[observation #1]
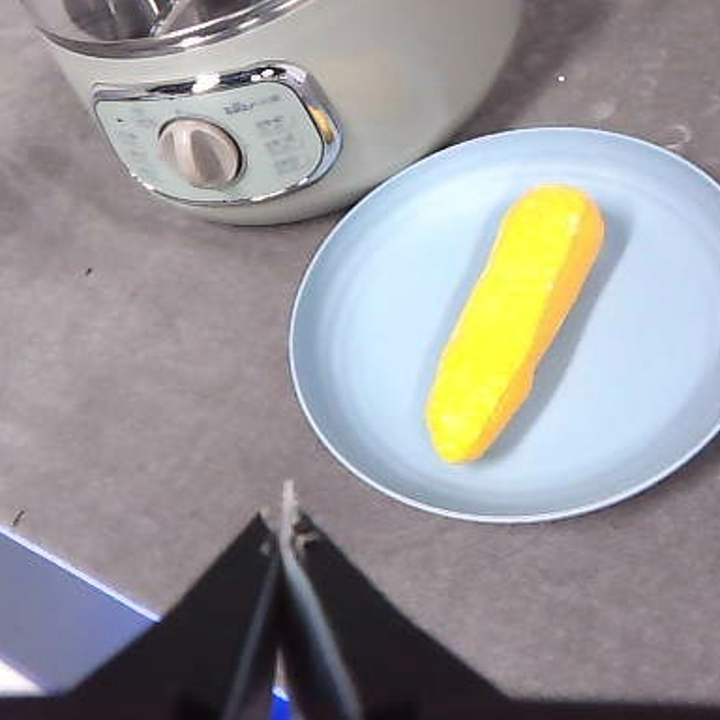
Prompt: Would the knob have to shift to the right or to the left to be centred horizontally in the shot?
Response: Right

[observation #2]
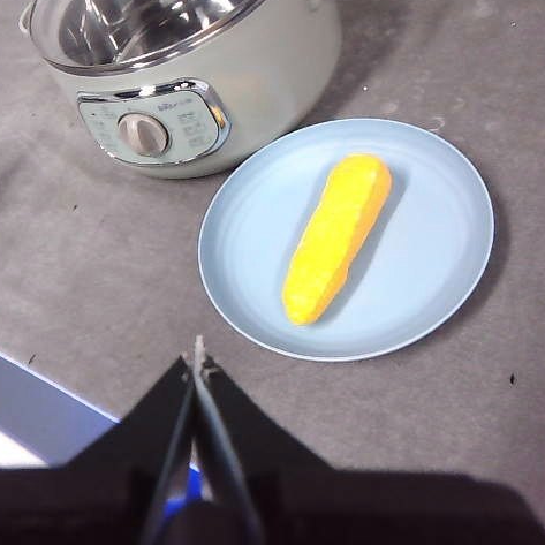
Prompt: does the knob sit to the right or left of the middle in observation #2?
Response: Left

